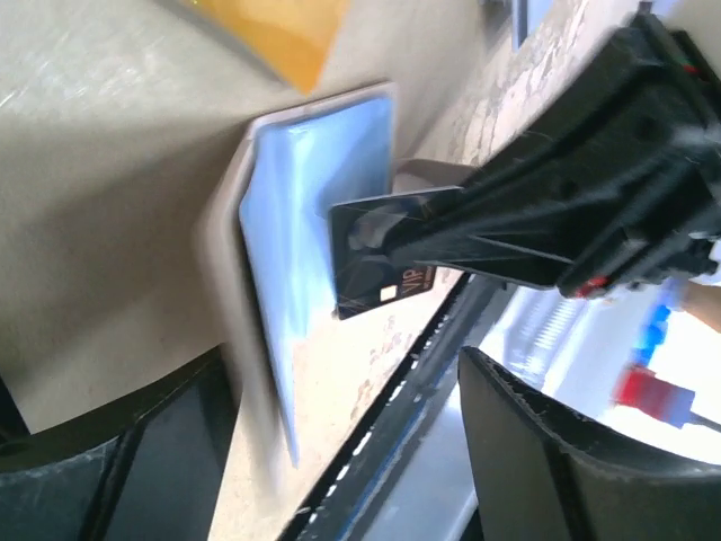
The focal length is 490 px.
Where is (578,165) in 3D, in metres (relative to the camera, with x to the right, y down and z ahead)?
(0.078, -0.037, 0.169)

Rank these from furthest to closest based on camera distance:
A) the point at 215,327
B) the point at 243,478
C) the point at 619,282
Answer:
the point at 243,478, the point at 619,282, the point at 215,327

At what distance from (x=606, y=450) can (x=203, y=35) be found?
0.141m

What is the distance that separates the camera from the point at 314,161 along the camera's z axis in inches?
7.39

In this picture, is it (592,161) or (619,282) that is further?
(619,282)

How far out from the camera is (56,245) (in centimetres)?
12.7

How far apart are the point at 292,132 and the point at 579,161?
4.05 inches

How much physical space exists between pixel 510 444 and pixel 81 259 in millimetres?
119

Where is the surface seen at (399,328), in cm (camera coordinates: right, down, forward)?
(2.6, 3.9, 32.6)

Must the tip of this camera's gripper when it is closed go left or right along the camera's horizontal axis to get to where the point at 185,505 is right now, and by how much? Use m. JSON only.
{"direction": "left", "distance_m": 0.033}

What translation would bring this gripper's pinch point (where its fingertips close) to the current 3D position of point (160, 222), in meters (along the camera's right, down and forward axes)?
(-0.058, -0.040, 0.001)

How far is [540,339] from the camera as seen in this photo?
2.367 ft

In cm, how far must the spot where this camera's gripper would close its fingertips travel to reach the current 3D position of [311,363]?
10.7

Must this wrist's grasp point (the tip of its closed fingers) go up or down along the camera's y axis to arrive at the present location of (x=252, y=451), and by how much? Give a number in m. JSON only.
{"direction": "down", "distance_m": 0.063}

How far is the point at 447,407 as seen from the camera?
1.535ft

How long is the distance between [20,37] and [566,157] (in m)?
0.163

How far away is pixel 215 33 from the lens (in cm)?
14.1

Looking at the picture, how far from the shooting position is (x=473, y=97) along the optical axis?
290mm

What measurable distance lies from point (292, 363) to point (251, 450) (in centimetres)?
4.6

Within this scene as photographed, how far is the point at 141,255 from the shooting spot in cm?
14.8

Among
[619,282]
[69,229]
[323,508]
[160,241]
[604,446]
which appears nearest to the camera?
[604,446]

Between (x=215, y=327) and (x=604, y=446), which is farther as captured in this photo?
(x=215, y=327)

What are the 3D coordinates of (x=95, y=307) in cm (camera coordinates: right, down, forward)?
(-7.7, 1.1, 14.2)

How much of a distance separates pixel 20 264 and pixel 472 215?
0.491 feet

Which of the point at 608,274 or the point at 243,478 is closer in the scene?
the point at 608,274

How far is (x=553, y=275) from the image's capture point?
0.716 ft

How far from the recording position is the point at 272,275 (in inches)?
7.69
